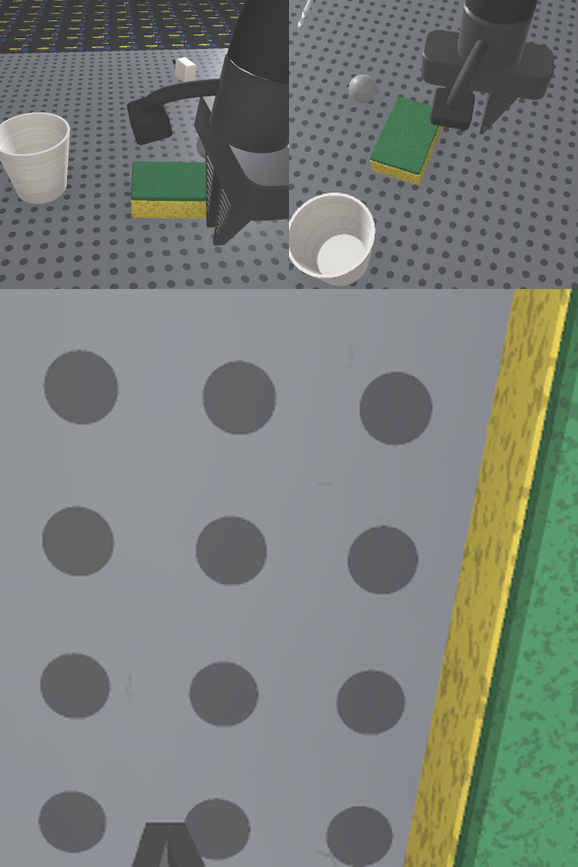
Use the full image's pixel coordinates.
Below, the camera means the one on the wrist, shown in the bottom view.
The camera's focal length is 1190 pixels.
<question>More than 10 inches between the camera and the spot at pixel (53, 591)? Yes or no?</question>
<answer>No.</answer>
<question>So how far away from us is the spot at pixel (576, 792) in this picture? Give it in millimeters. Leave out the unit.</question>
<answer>120</answer>
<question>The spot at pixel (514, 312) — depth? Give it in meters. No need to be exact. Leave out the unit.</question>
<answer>0.14</answer>
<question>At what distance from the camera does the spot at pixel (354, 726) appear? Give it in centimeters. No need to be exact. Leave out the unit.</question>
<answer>16</answer>
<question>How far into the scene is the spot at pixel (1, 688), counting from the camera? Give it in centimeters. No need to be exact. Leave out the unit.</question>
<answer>15</answer>
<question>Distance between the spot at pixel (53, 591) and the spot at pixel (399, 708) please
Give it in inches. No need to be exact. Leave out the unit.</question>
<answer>2</answer>
